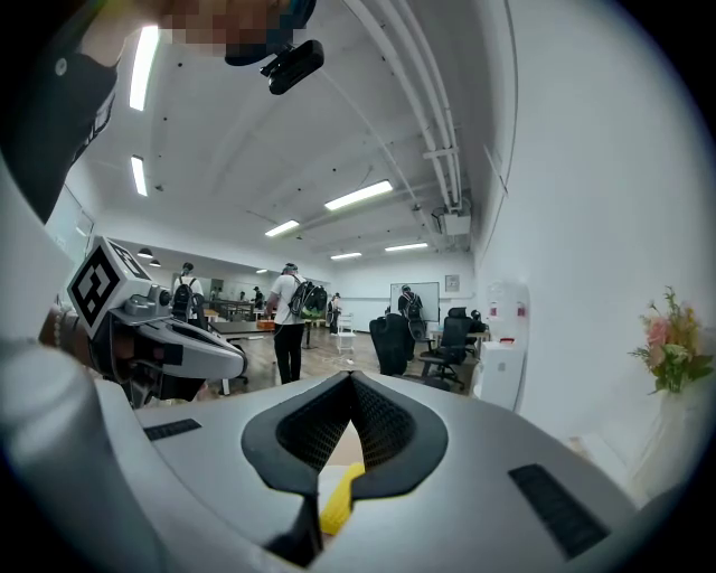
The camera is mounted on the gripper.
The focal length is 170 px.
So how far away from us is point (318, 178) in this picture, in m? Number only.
2.99
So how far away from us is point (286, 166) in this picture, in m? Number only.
2.67
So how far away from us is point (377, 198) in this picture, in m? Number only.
3.34
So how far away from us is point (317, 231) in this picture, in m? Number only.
4.83
